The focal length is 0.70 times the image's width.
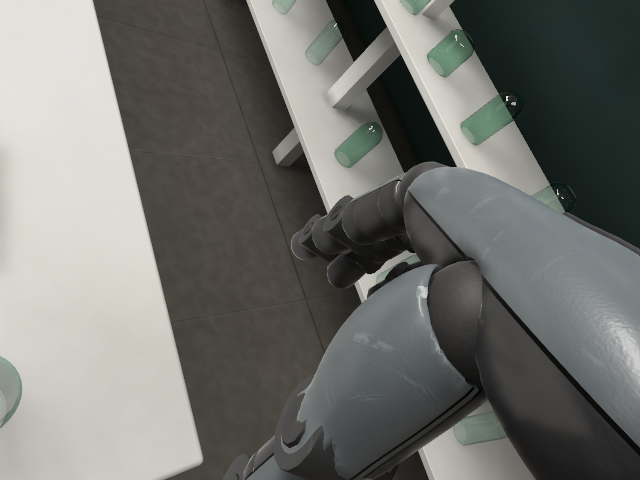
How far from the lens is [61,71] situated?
503 mm

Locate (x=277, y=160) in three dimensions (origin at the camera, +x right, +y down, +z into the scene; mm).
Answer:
(-179, -334, 1907)

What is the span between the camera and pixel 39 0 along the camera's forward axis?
529mm

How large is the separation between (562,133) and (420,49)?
4.091 feet

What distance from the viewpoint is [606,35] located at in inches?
77.92

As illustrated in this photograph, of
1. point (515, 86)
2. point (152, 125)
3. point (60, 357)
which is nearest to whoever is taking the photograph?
point (60, 357)

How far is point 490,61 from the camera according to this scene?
236.5 cm

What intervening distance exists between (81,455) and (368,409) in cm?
35.6

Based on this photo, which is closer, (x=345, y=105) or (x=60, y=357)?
(x=60, y=357)

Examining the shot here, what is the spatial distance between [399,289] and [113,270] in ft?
1.34

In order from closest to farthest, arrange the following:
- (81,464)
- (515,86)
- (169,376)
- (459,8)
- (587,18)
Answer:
(81,464) → (169,376) → (587,18) → (515,86) → (459,8)

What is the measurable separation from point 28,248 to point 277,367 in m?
1.15

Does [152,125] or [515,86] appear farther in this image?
[515,86]

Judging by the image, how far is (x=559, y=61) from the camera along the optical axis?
212.2 centimetres

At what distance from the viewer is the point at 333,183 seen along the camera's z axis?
1458 mm

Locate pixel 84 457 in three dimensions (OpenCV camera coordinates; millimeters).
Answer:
(-184, 170, 355)

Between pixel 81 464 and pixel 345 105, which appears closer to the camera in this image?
pixel 81 464

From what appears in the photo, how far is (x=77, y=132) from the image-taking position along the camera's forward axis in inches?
18.93

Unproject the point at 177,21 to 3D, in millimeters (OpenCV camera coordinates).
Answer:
(-612, -939, 1948)

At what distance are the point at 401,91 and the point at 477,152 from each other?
1.79m

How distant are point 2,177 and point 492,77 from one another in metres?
2.41

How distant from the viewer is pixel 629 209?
6.368 ft

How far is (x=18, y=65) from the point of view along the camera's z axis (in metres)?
0.47
